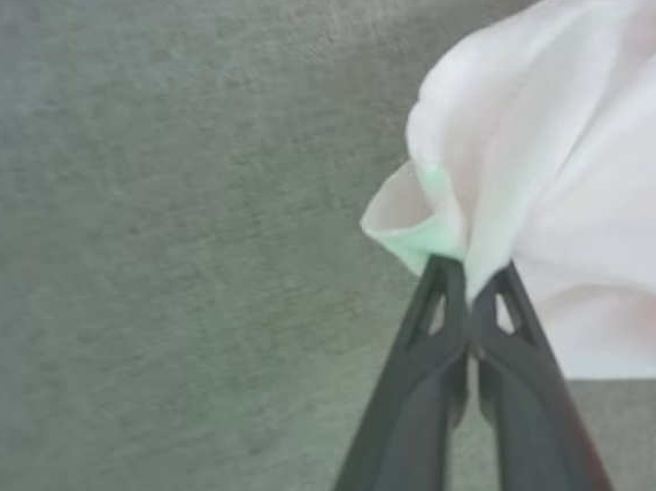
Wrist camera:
Looking through the camera, the point at [145, 158] is about 6.0 inches away.
The range from the camera to the point at [17, 399] is 6.2 inches.
From the viewpoint of this photo, the point at [74, 207] is 6.1 inches away.
The point at [493, 57] is at a depth of 5.1 inches.
Judging by eye, the point at [161, 111] is 6.0 inches from the camera.
Taking depth into account, the point at [45, 82] and the point at [145, 158] are 1.1 inches apart.
